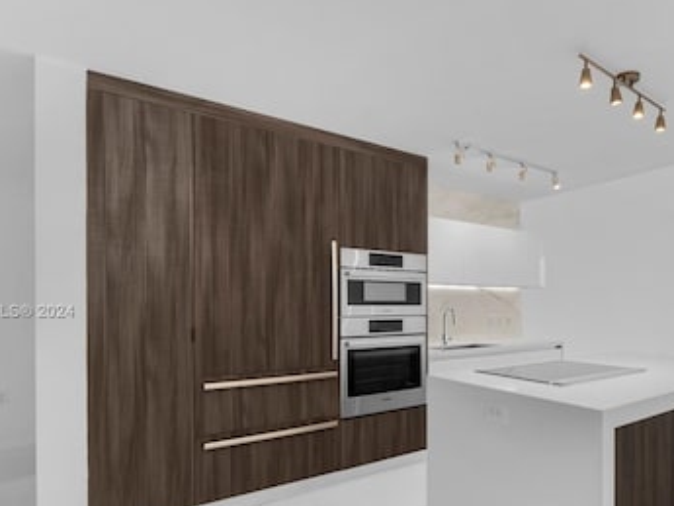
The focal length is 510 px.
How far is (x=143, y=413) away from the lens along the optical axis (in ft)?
8.97

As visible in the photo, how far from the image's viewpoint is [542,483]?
153cm

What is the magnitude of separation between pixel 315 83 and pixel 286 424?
1926mm

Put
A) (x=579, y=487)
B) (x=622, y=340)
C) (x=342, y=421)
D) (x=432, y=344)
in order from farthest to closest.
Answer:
(x=622, y=340), (x=432, y=344), (x=342, y=421), (x=579, y=487)

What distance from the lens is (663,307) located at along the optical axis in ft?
17.1

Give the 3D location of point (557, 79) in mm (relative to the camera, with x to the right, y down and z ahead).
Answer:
(1152, -894, 2557)

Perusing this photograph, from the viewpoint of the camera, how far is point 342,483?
3.20 metres

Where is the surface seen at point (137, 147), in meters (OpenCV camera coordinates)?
(-0.93, -0.50, 2.90)

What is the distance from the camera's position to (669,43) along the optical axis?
2.12m

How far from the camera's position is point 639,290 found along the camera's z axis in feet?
17.2

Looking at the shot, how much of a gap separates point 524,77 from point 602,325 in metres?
3.85

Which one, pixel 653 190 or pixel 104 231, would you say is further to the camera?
pixel 653 190

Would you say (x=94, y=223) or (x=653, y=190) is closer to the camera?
(x=94, y=223)

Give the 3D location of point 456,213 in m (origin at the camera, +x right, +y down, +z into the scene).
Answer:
(1.19, -0.37, 4.90)

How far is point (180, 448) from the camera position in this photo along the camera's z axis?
9.15 feet

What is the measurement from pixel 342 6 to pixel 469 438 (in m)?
1.77

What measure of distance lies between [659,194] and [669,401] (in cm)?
425

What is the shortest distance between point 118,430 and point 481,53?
8.17 ft

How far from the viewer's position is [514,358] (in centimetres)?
410

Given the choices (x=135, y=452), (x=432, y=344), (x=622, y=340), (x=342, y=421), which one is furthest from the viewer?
(x=622, y=340)

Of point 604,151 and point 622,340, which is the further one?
point 622,340

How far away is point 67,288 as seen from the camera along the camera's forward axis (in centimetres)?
266

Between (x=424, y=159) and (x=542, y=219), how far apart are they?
2.54m
